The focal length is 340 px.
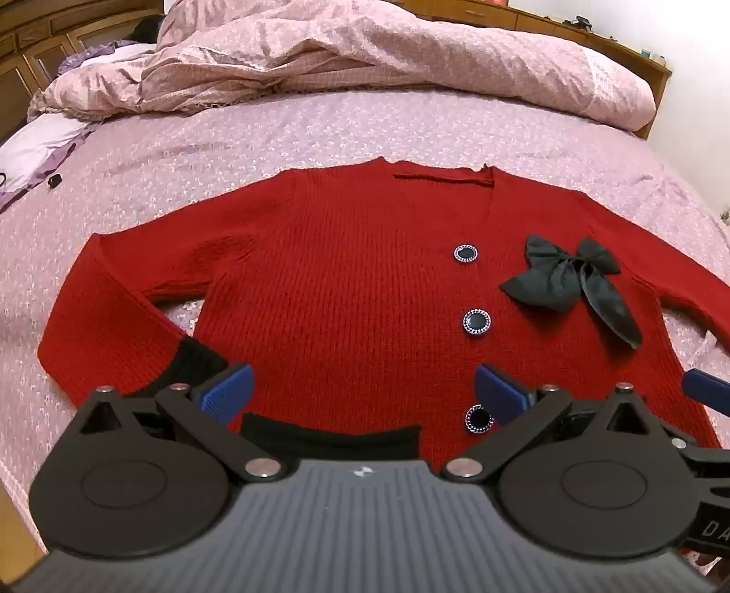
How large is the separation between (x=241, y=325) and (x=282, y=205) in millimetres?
143

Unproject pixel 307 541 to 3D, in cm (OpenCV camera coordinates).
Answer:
(-0.8, 3.6, 3.8)

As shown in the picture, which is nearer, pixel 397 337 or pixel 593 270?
pixel 397 337

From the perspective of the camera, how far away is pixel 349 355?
0.23m

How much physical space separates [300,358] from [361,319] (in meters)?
0.05

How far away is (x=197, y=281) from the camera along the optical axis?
0.26 m

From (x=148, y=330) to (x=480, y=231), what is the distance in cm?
30.7

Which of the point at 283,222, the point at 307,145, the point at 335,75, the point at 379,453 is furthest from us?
the point at 335,75

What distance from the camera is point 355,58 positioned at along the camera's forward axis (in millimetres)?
585

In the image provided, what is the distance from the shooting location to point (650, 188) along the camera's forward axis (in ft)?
1.47

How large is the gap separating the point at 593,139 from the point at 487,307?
630 mm

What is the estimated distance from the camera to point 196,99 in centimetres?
56.9

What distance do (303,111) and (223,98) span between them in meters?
0.20

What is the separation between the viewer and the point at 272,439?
7.70 inches

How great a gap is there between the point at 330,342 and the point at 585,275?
0.24 meters

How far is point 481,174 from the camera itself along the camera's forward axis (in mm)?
398

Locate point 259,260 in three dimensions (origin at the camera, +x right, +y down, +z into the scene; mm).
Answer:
(-89, -23, 279)

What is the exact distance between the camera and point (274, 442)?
0.19m

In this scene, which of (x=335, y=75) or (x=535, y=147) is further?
(x=335, y=75)

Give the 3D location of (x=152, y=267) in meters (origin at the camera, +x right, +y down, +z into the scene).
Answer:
(-0.183, -0.017, 0.254)

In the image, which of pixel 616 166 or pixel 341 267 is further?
pixel 616 166

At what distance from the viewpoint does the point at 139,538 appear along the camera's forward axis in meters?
0.03

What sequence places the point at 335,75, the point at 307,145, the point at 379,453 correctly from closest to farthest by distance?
the point at 379,453 < the point at 307,145 < the point at 335,75
